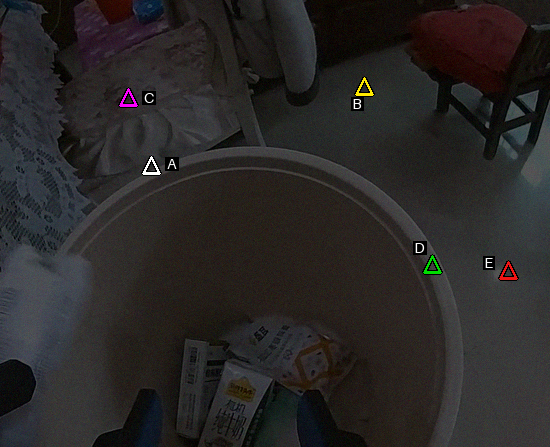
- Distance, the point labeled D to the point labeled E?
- 88.6 cm
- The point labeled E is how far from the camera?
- 87.7 cm
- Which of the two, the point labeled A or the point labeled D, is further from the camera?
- The point labeled A
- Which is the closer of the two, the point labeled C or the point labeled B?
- The point labeled C
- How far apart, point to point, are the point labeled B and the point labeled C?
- 88.3 cm
